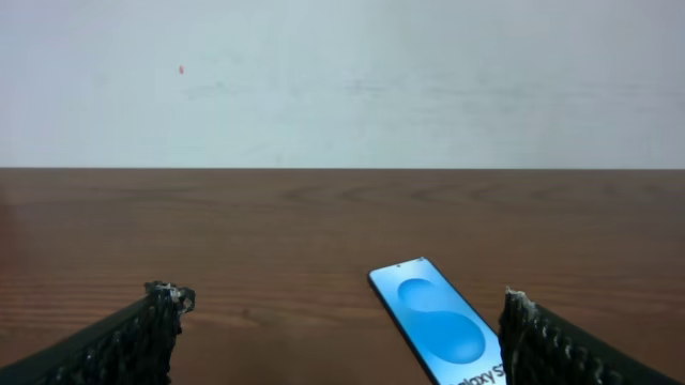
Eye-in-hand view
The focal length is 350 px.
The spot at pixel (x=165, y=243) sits 423 mm from the camera.
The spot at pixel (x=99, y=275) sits 369 mm from the camera.
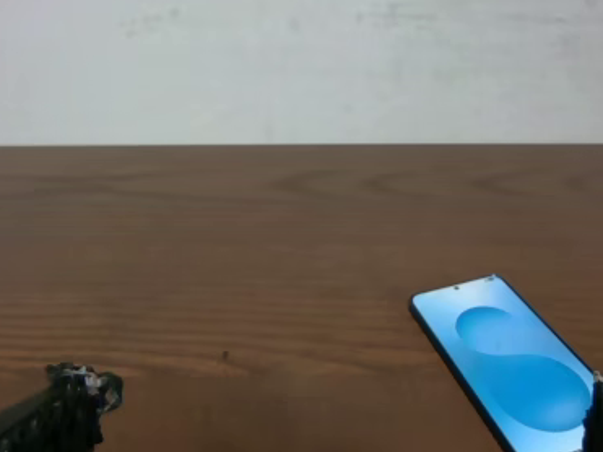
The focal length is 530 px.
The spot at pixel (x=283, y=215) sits 481 mm from the camera.
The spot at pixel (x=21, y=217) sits 501 mm from the camera.
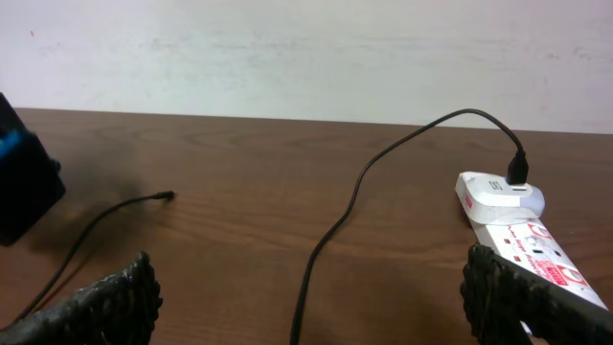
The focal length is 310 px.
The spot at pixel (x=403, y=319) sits 260 mm from the camera.
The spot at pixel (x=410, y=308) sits 269 mm from the camera.
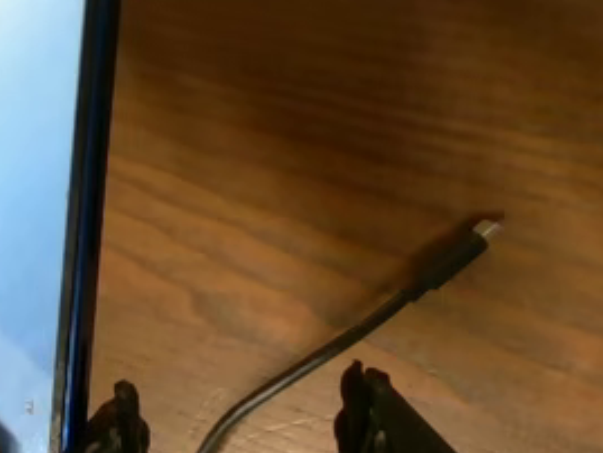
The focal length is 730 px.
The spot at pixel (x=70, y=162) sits 84 mm from the camera.
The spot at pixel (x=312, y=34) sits 268 mm from the camera.
